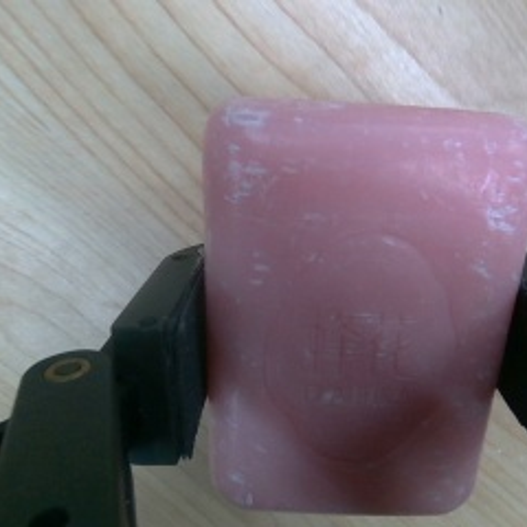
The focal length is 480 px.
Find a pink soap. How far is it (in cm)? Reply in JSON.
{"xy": [369, 198], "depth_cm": 6.7}
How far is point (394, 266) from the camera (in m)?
0.071
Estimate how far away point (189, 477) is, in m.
0.136
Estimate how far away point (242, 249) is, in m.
0.070
